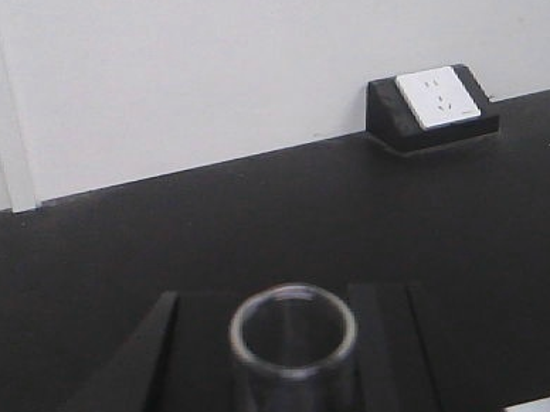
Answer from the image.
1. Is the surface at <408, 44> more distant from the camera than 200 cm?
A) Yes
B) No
B
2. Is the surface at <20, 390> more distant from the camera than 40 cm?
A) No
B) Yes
B
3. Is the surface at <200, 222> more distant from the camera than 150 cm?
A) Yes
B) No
B
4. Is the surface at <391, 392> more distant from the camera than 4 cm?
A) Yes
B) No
A
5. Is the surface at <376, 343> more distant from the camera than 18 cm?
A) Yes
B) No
B
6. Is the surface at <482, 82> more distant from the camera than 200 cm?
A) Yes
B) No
B
